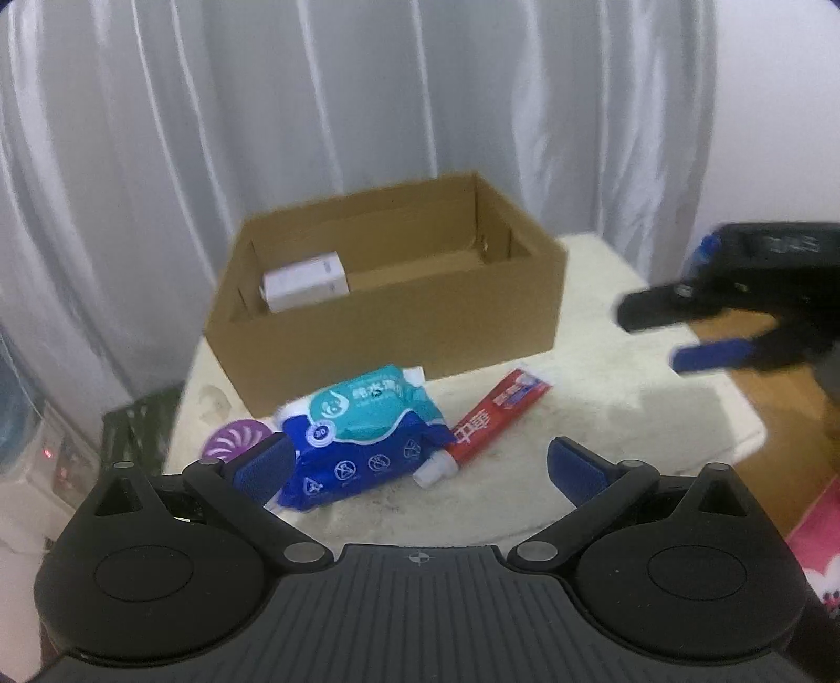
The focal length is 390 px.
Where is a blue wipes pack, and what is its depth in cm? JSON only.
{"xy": [363, 436], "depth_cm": 24.5}
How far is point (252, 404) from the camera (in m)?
0.306
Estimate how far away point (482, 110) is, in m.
0.474
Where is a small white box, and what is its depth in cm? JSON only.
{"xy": [306, 281], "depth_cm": 40.0}
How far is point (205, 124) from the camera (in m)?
0.414
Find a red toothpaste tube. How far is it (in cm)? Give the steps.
Pixel: (494, 421)
Opposite edges: (465, 415), (491, 442)
Apparent size = √((491 - 465)² + (442 - 415)²) = 37 px
Real size ≈ 2.8 cm
Depth = focal length × real size / apparent size = 390 × 2.8 / 37 = 29.5 cm
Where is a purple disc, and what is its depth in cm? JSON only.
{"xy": [231, 439], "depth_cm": 25.5}
